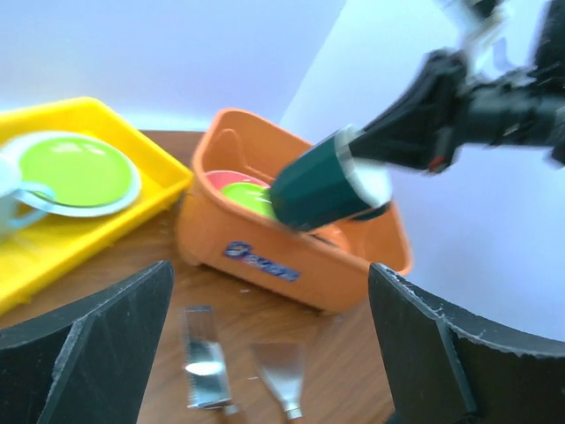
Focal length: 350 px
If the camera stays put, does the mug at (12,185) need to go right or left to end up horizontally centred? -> right
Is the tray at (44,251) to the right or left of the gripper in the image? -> left
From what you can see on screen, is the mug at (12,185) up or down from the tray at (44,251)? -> up
